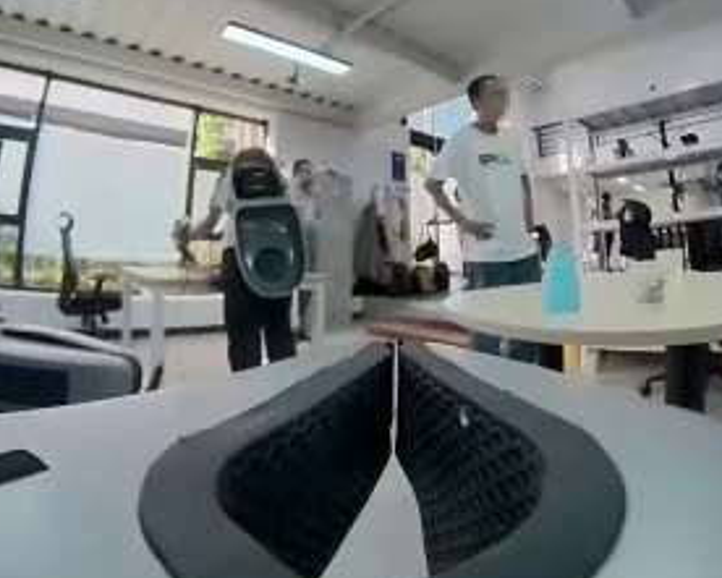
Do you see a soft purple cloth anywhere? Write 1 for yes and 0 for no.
0
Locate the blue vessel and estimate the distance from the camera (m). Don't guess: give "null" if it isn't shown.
(x=558, y=281), 0.78 metres
